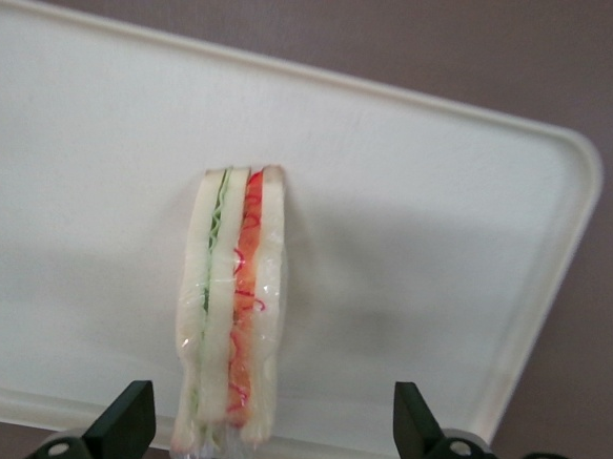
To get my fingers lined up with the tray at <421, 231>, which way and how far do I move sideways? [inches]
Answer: Around 3.3 inches right.
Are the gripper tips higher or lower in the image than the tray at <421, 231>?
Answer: In the image, the gripper tips appear lower than the tray at <421, 231>.
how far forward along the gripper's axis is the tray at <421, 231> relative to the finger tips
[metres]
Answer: 0.099 metres along the approach axis.
